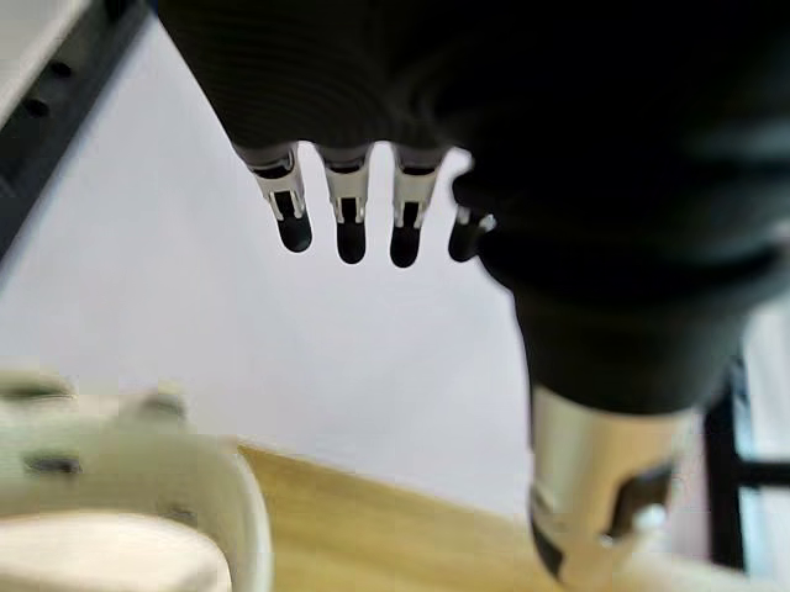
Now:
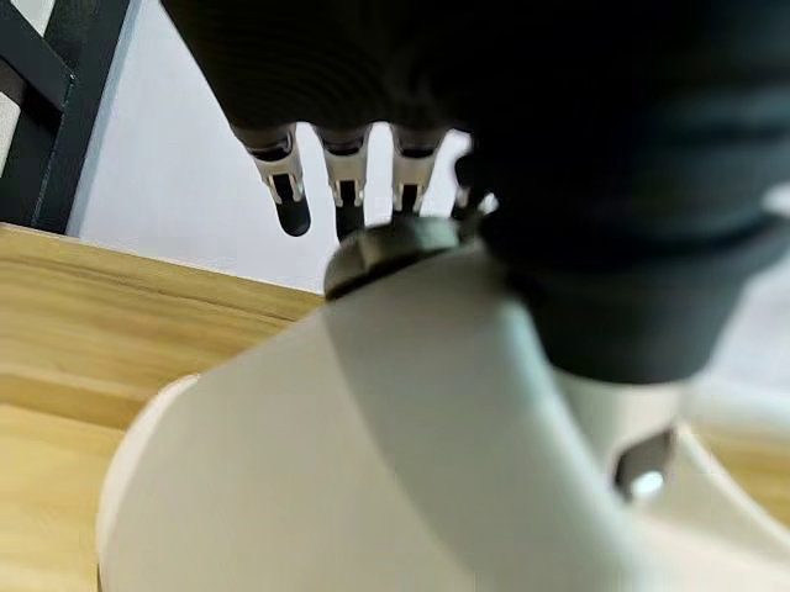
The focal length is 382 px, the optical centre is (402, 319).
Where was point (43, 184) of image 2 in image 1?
out of view
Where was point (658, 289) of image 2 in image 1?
on the gripper
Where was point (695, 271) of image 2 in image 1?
on the gripper
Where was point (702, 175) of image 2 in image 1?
on the gripper
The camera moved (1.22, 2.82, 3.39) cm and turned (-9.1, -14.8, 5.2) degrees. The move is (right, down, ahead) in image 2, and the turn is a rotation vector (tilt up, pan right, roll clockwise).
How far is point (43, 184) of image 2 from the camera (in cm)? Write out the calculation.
Match in image 1: out of view, so can't triangulate
Depth ≈ 13.7 cm
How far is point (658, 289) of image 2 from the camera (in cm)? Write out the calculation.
Match in image 1: it moves with the camera, so can't triangulate
Depth ≈ 4.4 cm
